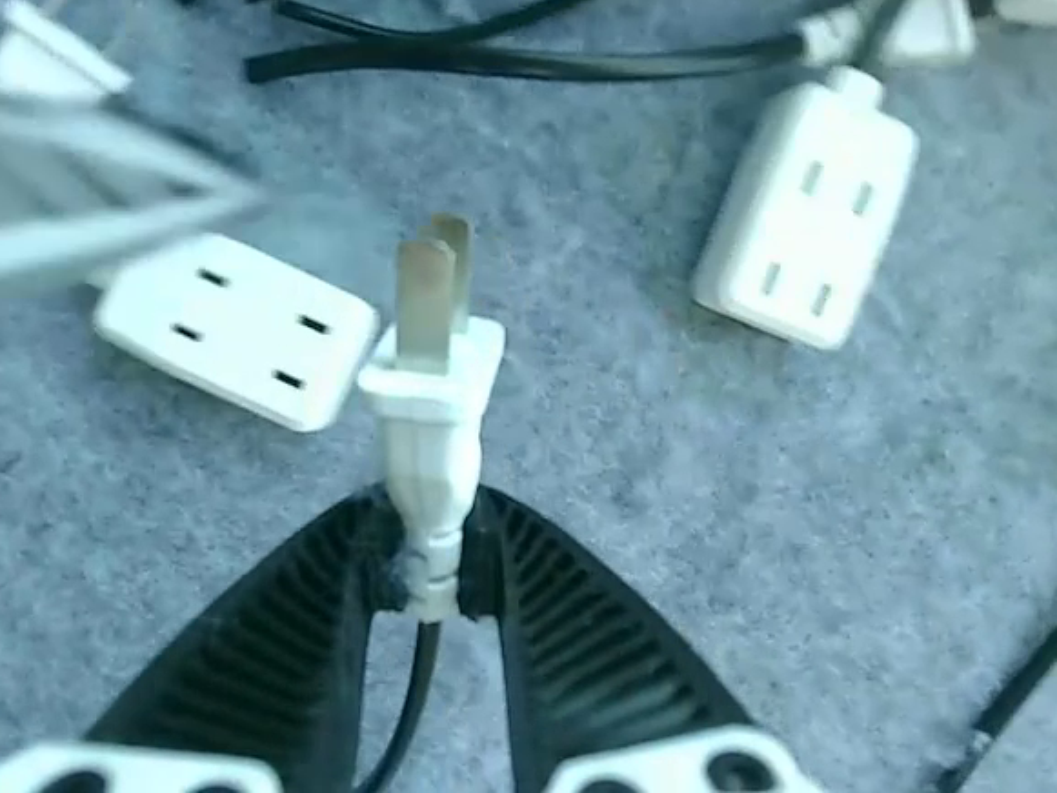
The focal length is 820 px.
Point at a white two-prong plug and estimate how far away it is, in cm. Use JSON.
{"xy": [430, 397], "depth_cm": 9.8}
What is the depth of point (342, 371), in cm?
16.5
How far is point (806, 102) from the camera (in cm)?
17.0
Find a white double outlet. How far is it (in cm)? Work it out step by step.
Pixel: (237, 331)
Endpoints: (202, 390), (266, 255)
Apparent size = sqrt((266 - 202)**2 + (390 - 255)**2) = 149 px
Actual size ~ 2.9 cm
Depth = focal length * actual size / apparent size = 820 * 2.9 / 149 = 16.0 cm
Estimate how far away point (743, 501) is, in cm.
18.8
